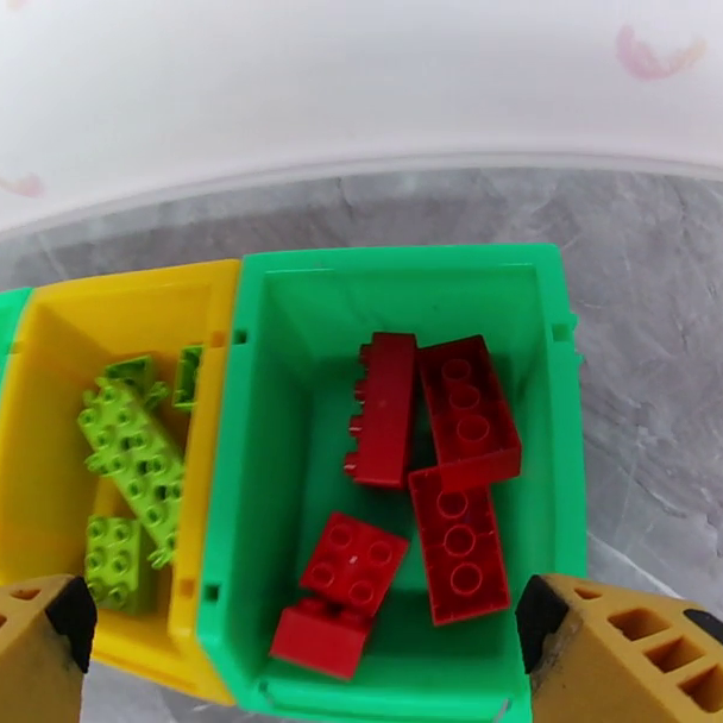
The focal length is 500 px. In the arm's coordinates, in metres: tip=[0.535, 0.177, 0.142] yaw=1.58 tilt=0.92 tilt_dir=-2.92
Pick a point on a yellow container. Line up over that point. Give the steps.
Yellow container: pixel (82, 325)
Going straight down, the gripper lands at: (372, 590)
Gap right in the picture ≈ -0.142 m
Gap up in the picture ≈ 0.124 m
Picture right, in the arm's axes = (cos(yaw), sin(yaw)) = (cos(1.58), sin(1.58)) = (-0.009, 1.000)
Picture up, in the arm's axes = (-sin(yaw), cos(yaw)) = (-1.000, -0.009)
Move = gap right × picture right + gap up × picture up = -0.142 × (-0.009, 1.000) + 0.124 × (-1.000, -0.009) = (-0.123, -0.143) m
Goal = tip + move = (0.535, 0.177) + (-0.123, -0.143) = (0.412, 0.034) m
Length of the move = √((-0.123)² + (-0.143)²) = 0.189 m
Already lined up (within 0.02 m)? 0.189 ≥ 0.02, so no
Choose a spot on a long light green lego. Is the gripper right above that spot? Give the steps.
Long light green lego: pixel (134, 450)
Going straight down, the gripper lands at: (372, 590)
Gap right in the picture ≈ -0.109 m
Gap up in the picture ≈ 0.061 m
Picture right, in the arm's axes = (cos(yaw), sin(yaw)) = (cos(1.58), sin(1.58)) = (-0.009, 1.000)
Picture up, in the arm's axes = (-sin(yaw), cos(yaw)) = (-1.000, -0.009)
Move = gap right × picture right + gap up × picture up = -0.109 × (-0.009, 1.000) + 0.061 × (-1.000, -0.009) = (-0.060, -0.110) m
Goal = tip + move = (0.535, 0.177) + (-0.060, -0.110) = (0.475, 0.067) m
Length of the move = √((-0.060)² + (-0.110)²) = 0.125 m
Lined up (within 0.02 m)? 0.125 ≥ 0.02, so no
